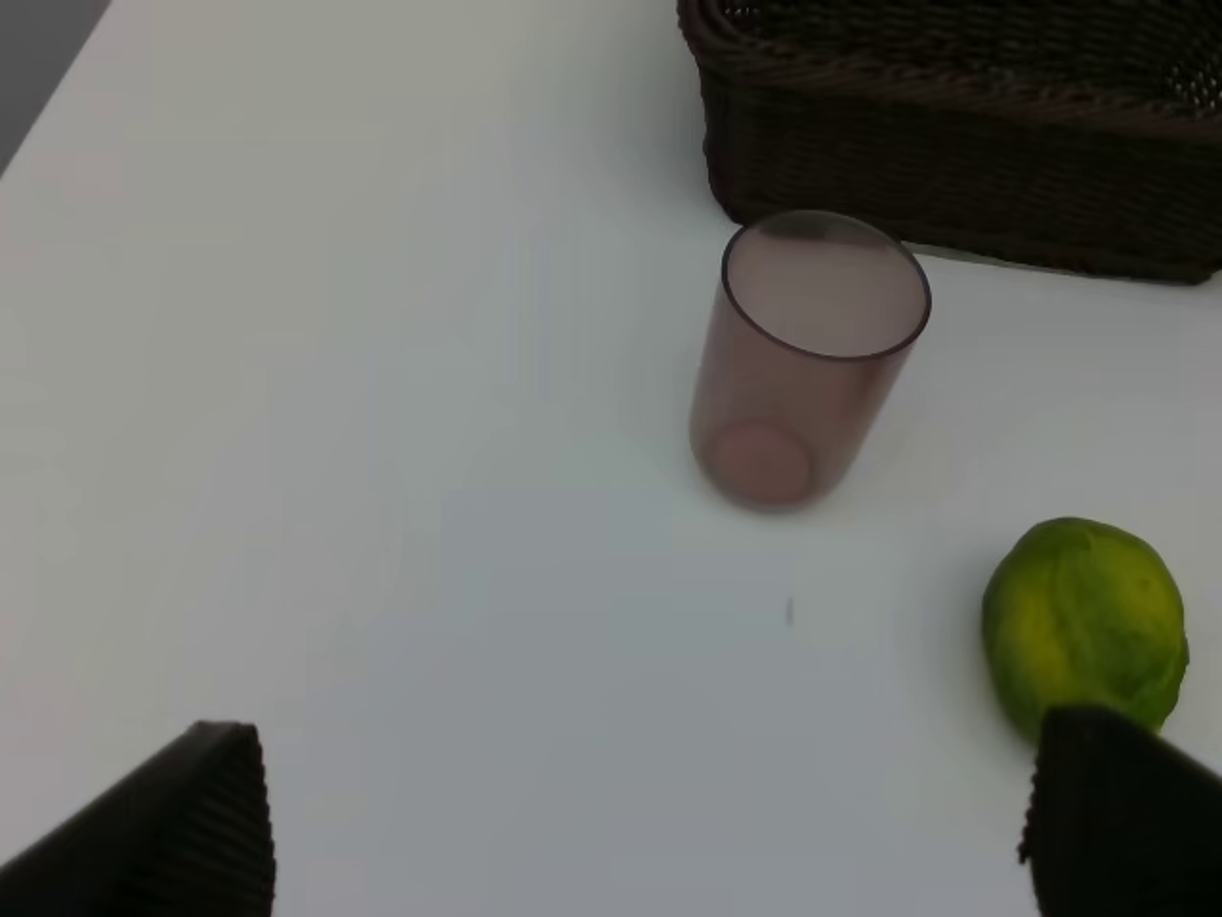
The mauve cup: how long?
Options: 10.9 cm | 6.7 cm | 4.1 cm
10.9 cm

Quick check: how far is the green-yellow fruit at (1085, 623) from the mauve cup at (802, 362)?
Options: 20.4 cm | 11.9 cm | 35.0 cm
11.9 cm

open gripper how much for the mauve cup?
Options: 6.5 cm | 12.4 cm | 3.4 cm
6.5 cm

